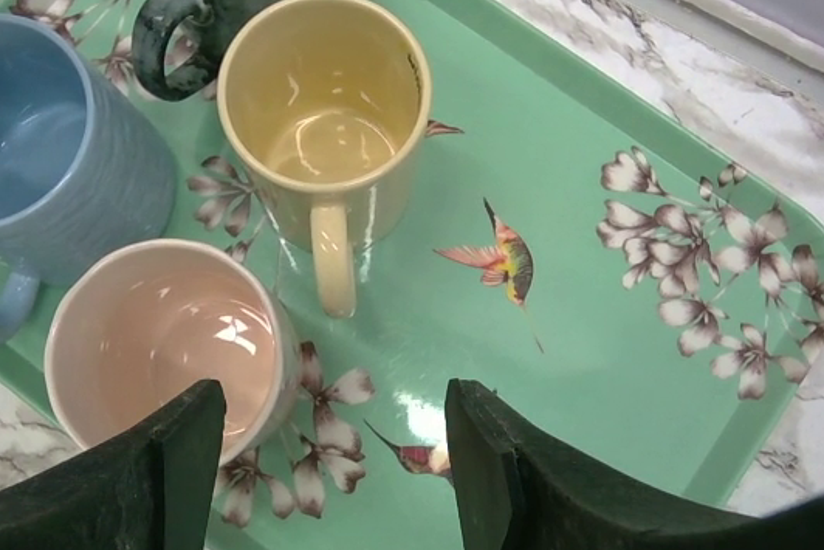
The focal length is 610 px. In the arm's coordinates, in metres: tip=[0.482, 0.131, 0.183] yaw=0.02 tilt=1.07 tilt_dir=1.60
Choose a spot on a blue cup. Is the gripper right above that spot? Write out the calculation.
Blue cup: pixel (92, 189)
Going straight down, the gripper lands at: (344, 410)
Offset right in the picture ~ -0.097 m
Offset up in the picture ~ 0.084 m
Picture right, in the arm's axes = (cos(yaw), sin(yaw)) = (cos(0.02), sin(0.02)) = (1.000, 0.020)
Picture up, in the arm's axes = (-sin(yaw), cos(yaw)) = (-0.020, 1.000)
Move = offset right * picture right + offset up * picture up = -0.097 * (1.000, 0.020) + 0.084 * (-0.020, 1.000) = (-0.099, 0.082) m
New position = tip + move = (0.482, 0.131) + (-0.099, 0.082) = (0.383, 0.213) m
Length of the move = sqrt((-0.099)**2 + 0.082**2) = 0.129 m
Lined up (within 0.02 m)? 0.129 >= 0.02, so no
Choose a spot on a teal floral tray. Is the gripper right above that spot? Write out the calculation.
Teal floral tray: pixel (581, 262)
Going straight down, the gripper lands at: (344, 410)
Offset right in the picture ~ 0.124 m
Offset up in the picture ~ 0.076 m
Picture right, in the arm's axes = (cos(yaw), sin(yaw)) = (cos(0.02), sin(0.02)) = (1.000, 0.020)
Picture up, in the arm's axes = (-sin(yaw), cos(yaw)) = (-0.020, 1.000)
Move = offset right * picture right + offset up * picture up = 0.124 * (1.000, 0.020) + 0.076 * (-0.020, 1.000) = (0.122, 0.078) m
New position = tip + move = (0.482, 0.131) + (0.122, 0.078) = (0.604, 0.209) m
Length of the move = sqrt(0.122**2 + 0.078**2) = 0.145 m
Lined up (within 0.02 m)? 0.145 >= 0.02, so no
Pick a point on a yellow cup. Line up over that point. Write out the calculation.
Yellow cup: pixel (322, 79)
Going straight down, the gripper lands at: (344, 410)
Offset right in the picture ~ -0.009 m
Offset up in the picture ~ 0.151 m
Picture right, in the arm's axes = (cos(yaw), sin(yaw)) = (cos(0.02), sin(0.02)) = (1.000, 0.020)
Picture up, in the arm's axes = (-sin(yaw), cos(yaw)) = (-0.020, 1.000)
Move = offset right * picture right + offset up * picture up = -0.009 * (1.000, 0.020) + 0.151 * (-0.020, 1.000) = (-0.012, 0.151) m
New position = tip + move = (0.482, 0.131) + (-0.012, 0.151) = (0.470, 0.282) m
Length of the move = sqrt((-0.012)**2 + 0.151**2) = 0.151 m
Lined up before moving (within 0.02 m)? 0.151 >= 0.02, so no
